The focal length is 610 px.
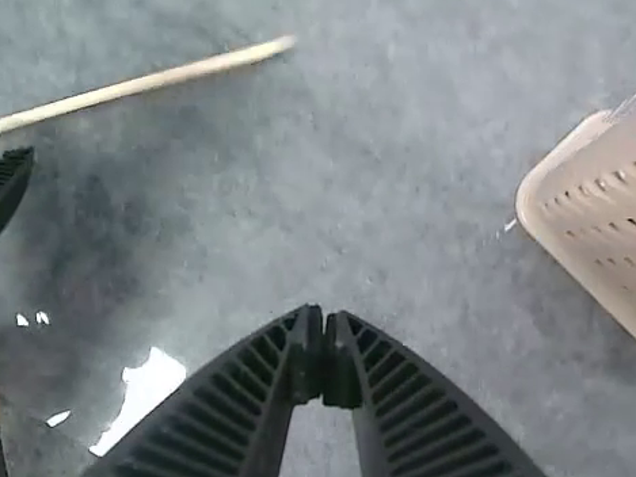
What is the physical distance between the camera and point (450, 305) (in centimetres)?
27.8

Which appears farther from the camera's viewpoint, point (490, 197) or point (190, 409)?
point (490, 197)

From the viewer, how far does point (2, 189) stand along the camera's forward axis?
253mm

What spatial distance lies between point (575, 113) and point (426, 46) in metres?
0.08

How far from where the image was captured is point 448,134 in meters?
0.28

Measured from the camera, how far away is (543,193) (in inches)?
10.45

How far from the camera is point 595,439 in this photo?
268 mm

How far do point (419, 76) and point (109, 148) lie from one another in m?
0.15

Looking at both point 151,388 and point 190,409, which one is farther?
point 151,388

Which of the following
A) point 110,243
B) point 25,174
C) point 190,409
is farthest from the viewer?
point 110,243

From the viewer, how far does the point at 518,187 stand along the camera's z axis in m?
0.28

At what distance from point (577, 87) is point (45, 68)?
25.3cm

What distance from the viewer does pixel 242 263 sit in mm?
288

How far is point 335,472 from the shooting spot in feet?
0.91

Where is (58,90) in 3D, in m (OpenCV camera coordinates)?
(-0.122, -0.071, 0.302)

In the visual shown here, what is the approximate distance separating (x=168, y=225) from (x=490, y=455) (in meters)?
0.23

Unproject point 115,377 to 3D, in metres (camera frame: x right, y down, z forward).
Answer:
(-0.091, 0.063, 0.290)

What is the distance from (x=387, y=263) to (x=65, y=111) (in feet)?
0.55

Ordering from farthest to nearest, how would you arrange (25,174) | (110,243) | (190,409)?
(110,243) → (25,174) → (190,409)

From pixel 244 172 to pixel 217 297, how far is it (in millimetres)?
59

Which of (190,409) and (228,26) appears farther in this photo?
(228,26)

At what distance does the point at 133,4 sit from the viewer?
30.3cm

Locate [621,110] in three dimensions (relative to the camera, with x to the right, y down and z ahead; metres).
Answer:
(0.142, -0.060, 0.274)
